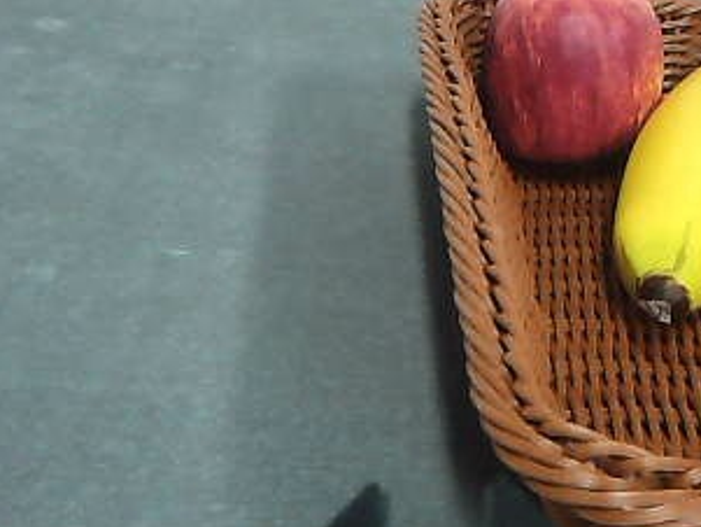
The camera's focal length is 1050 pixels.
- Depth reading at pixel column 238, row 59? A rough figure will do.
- 51 centimetres.
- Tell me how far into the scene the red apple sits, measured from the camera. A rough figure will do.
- 37 centimetres.
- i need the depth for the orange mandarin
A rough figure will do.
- I don't see any orange mandarin in this image.
